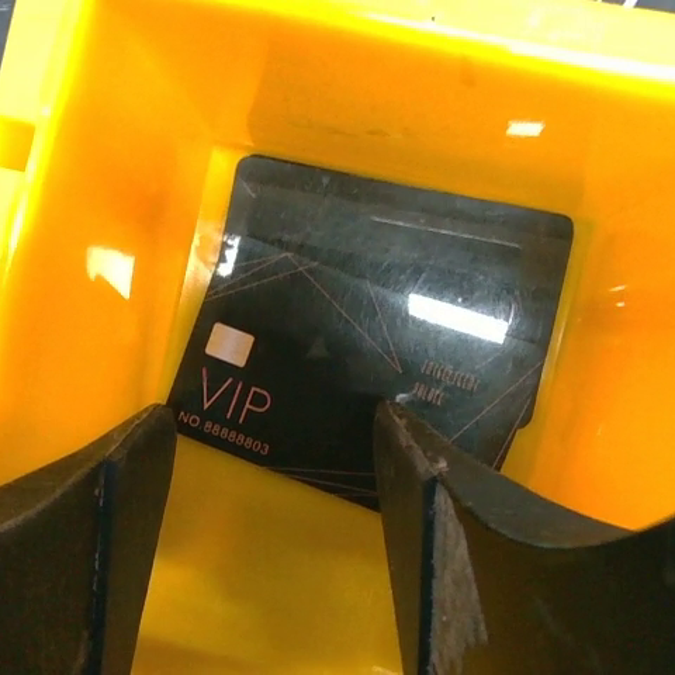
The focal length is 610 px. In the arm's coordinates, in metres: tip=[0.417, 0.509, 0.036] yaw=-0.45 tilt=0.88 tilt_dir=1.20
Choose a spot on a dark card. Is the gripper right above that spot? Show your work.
Dark card: pixel (383, 298)
Where the gripper would land: (269, 413)
Gap right in the picture ≈ 0.029 m
Gap up in the picture ≈ 0.029 m
Picture right, in the arm's axes = (cos(yaw), sin(yaw)) = (cos(-0.45), sin(-0.45)) = (0.900, -0.435)
Picture up, in the arm's axes = (-sin(yaw), cos(yaw)) = (0.435, 0.900)
Move = gap right × picture right + gap up × picture up = 0.029 × (0.900, -0.435) + 0.029 × (0.435, 0.900) = (0.039, 0.013) m
New position = tip + move = (0.417, 0.509) + (0.039, 0.013) = (0.456, 0.522) m
Distance to move = √(0.039² + 0.013²) = 0.041 m
Lined up (within 0.02 m)? 0.041 ≥ 0.02, so no
